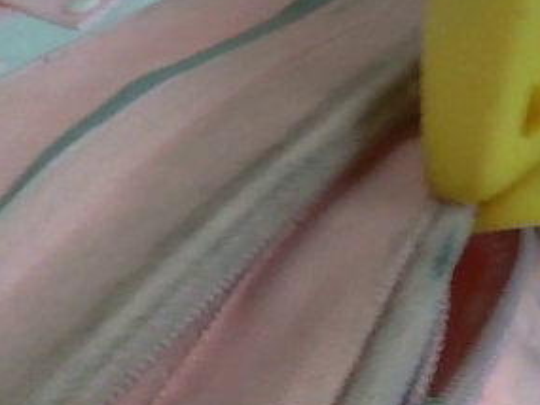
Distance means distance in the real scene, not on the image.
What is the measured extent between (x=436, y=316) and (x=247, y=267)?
0.030 meters

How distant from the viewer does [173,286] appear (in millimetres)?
112

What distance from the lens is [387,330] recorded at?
3.90 inches

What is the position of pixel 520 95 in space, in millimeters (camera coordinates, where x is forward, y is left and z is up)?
(94, -31, 13)

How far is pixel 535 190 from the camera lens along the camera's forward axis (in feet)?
0.327

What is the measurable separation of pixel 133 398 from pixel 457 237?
0.052 meters

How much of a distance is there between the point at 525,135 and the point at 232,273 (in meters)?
0.046

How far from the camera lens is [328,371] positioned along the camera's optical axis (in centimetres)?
9.8

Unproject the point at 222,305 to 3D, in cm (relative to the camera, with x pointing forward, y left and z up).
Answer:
(11.7, 0.7, -1.6)

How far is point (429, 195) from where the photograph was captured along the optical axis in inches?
4.33

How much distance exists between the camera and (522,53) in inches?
3.67

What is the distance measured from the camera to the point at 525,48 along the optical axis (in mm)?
93

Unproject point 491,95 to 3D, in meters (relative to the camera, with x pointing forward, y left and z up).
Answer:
(0.096, -0.028, 0.014)

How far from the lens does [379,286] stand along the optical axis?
103mm

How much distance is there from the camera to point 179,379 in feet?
0.367
